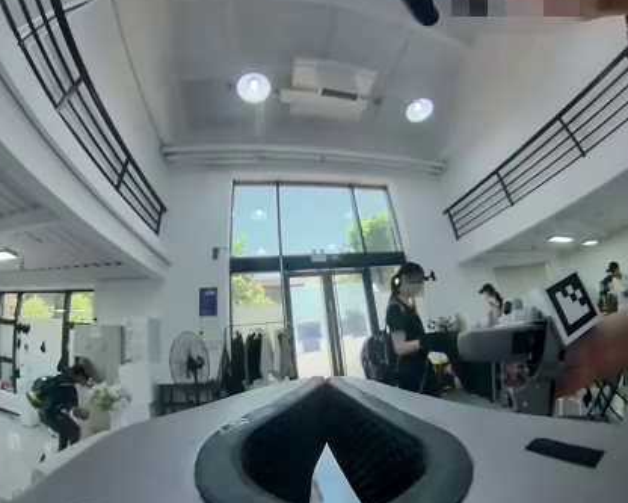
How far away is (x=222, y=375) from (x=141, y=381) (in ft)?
4.020

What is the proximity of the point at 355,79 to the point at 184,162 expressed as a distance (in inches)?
150.31

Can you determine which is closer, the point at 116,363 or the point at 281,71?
the point at 116,363

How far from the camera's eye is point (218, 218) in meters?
4.314

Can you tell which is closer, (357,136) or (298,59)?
(298,59)

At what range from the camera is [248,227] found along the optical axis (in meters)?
4.614

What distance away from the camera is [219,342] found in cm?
344.5

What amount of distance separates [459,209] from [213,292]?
5728 millimetres

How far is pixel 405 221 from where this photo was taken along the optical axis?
5110 mm

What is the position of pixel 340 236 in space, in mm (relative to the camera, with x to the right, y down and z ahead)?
(578, -334, 4972)

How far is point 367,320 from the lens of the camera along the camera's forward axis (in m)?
4.376

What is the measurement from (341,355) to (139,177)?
4683mm

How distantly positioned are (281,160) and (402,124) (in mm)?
3258

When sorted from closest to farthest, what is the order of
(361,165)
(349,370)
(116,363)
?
(116,363)
(349,370)
(361,165)

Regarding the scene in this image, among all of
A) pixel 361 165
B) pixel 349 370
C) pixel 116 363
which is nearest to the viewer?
pixel 116 363

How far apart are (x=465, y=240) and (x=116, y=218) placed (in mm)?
6432

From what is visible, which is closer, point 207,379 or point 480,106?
point 207,379

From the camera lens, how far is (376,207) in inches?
216.37

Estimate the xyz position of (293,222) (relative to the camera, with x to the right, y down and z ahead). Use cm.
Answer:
(-43.6, -61.8, 486.9)

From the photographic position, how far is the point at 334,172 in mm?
5169

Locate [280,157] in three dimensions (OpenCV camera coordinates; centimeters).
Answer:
(-74.1, -205.1, 480.7)

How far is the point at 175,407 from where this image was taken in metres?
2.805

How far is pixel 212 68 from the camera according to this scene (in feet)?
12.012
